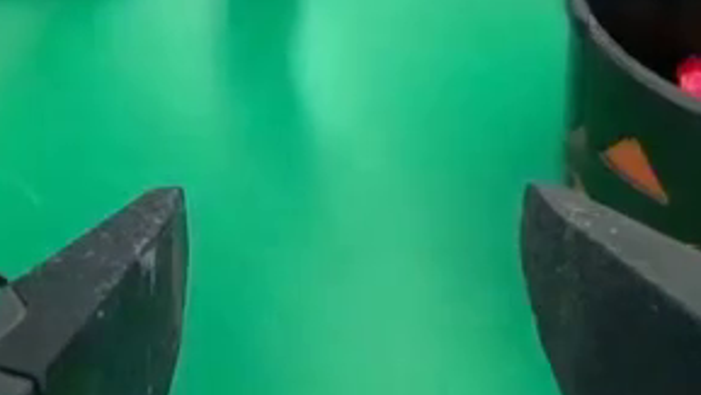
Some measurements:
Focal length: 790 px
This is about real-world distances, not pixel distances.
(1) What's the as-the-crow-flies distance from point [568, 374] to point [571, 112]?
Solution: 28.0 cm
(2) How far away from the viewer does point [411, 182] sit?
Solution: 44.5 cm
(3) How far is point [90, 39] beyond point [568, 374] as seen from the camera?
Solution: 44.6 cm
